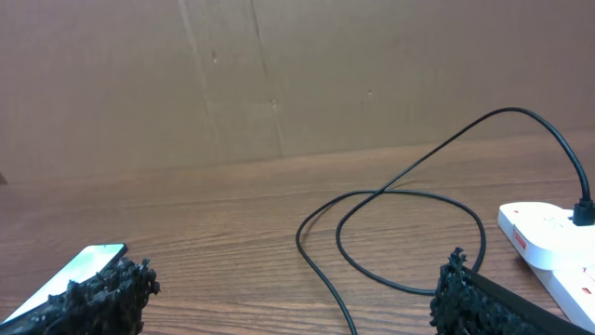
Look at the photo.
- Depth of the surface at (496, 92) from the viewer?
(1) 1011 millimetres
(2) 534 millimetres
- 2
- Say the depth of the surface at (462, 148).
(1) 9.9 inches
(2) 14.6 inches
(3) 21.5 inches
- 3
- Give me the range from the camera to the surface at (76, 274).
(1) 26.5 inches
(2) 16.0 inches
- 2
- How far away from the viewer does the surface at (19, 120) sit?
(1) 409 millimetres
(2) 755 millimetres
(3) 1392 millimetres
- 2
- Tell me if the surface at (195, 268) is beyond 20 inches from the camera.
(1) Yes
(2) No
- 2
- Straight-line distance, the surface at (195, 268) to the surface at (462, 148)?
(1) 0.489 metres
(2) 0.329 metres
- 1
